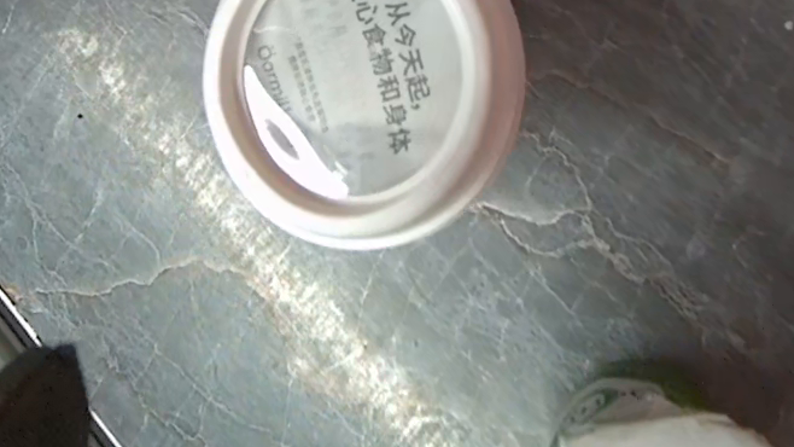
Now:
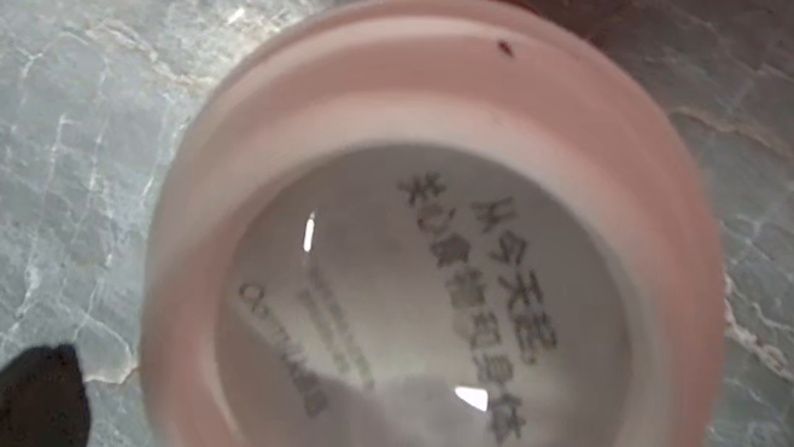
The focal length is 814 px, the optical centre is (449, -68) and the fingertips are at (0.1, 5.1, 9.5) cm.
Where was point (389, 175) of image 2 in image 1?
out of view
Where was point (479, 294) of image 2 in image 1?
[389, 65]
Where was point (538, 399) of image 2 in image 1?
[418, 128]
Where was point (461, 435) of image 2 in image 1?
[373, 146]
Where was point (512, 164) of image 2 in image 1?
out of view
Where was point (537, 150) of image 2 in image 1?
out of view
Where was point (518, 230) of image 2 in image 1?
[410, 24]
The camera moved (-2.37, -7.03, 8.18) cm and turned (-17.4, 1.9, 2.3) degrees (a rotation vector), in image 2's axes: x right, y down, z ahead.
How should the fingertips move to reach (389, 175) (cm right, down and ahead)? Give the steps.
Match in image 1: out of view, so can't triangulate
Estimated depth ~ 9.3 cm
Right of the camera ~ -0.7 cm
Down from the camera ~ 2.6 cm
Offset = (right, down, depth) - fingertips = (-0.7, 2.6, 9.3) - (0.1, 5.1, 9.5) = (-0.8, -2.5, -0.2) cm
Between the fingers? no
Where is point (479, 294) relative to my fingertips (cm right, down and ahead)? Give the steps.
Match in image 1: (389, 65)
Lens distortion: small
With the camera's turn undone = (389, 65) rotated by (17.4, -1.9, -2.3) degrees = (362, -181)
Parallax in y = -181 - 294 = -475 px
Pixels from centre = -181 - (-68) = -113 px
Depth = (focal length * move down - pixels from centre * move ahead) / parallax = (814 * (-7.03) - (-113) * 8.18) / (-475) = (-5722.42 - (-924.34)) / (-475) = -4798.08 / (-475) = 10.1 cm
Right of the camera ~ 0.4 cm
Down from the camera ~ 4.2 cm
Offset = (right, down, depth) - fingertips = (0.4, 4.2, 10.1) - (0.1, 5.1, 9.5) = (0.3, -0.9, 0.6) cm
Between the fingers? maybe
